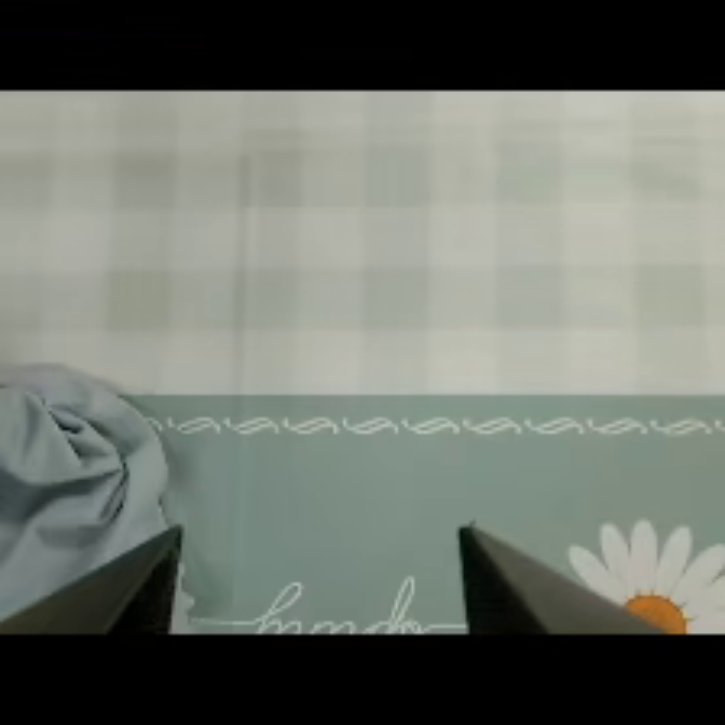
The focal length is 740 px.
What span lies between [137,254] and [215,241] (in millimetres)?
50

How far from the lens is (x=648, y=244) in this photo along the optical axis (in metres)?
0.438

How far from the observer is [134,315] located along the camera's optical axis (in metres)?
0.460

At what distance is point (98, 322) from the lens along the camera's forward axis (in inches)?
18.17

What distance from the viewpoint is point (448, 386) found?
17.07 inches

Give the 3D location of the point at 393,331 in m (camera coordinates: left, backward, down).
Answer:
(-0.047, -0.443, -0.043)

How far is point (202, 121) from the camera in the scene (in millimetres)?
477

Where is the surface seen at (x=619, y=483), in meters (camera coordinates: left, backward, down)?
(-0.171, -0.416, 0.045)

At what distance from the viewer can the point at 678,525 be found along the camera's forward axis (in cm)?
41.0

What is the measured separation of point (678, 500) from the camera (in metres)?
0.412

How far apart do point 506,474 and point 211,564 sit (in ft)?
0.584

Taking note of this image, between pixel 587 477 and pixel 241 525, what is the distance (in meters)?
0.200

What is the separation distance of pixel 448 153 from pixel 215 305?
0.172m

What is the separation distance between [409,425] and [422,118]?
19.4 cm

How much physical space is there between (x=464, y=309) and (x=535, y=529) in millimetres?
134

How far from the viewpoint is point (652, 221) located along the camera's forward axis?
17.32 inches

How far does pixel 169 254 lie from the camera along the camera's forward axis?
0.465 meters

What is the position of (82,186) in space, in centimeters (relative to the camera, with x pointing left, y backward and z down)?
(14.9, -47.7, -14.0)
